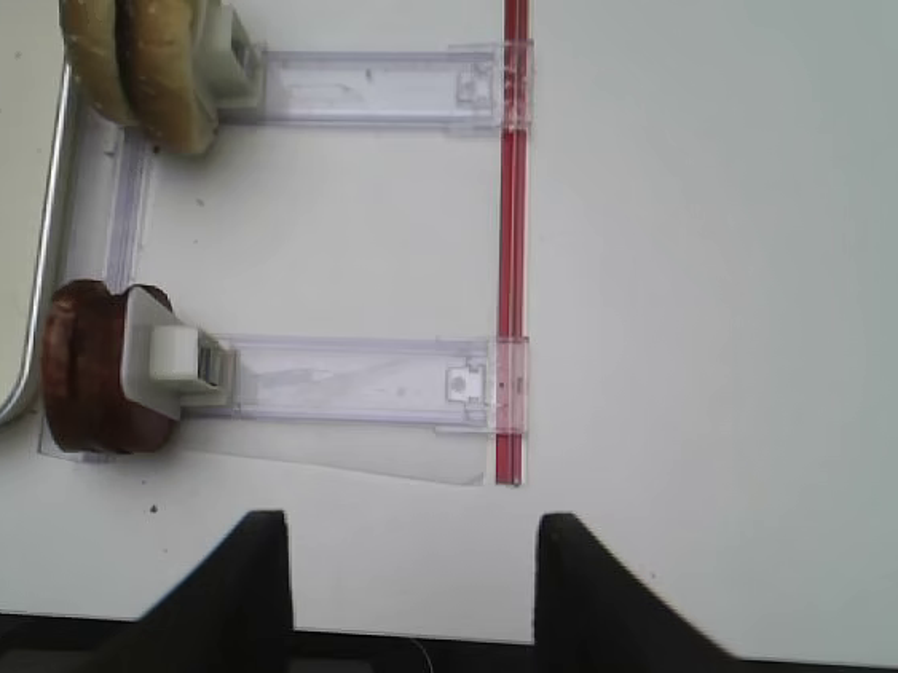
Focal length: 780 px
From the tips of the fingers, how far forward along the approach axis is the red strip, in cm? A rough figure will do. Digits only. 20
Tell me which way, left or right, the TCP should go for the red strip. right
